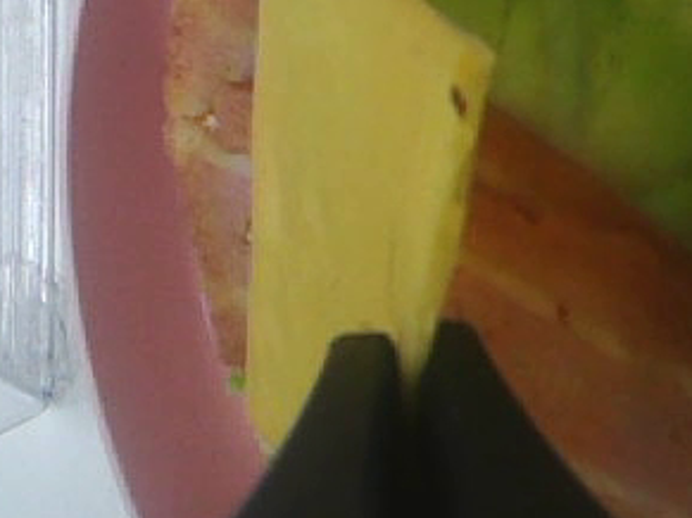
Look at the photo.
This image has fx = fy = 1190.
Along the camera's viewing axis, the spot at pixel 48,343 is 12.1 inches out.
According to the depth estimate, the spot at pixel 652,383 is 5.7 inches from the camera.
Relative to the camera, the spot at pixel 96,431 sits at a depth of 11.9 inches.
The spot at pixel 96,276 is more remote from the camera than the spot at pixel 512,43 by 3.1 inches.
